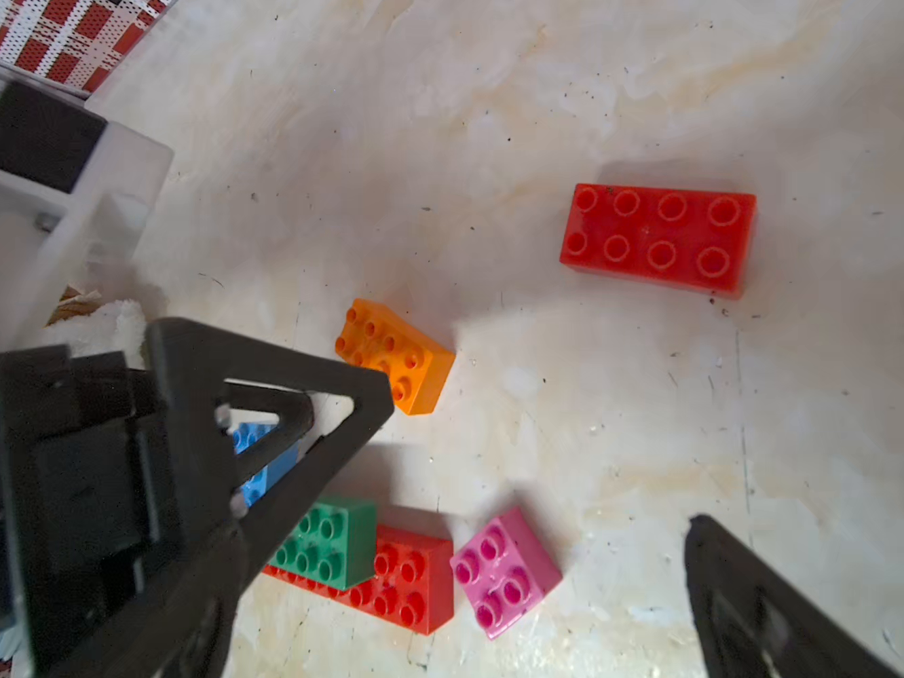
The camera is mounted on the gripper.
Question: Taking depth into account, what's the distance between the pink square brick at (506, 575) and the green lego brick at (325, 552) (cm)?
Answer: 8.9 centimetres

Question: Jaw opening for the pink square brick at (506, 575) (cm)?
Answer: 3.6 centimetres

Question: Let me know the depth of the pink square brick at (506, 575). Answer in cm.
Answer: 18.4 centimetres

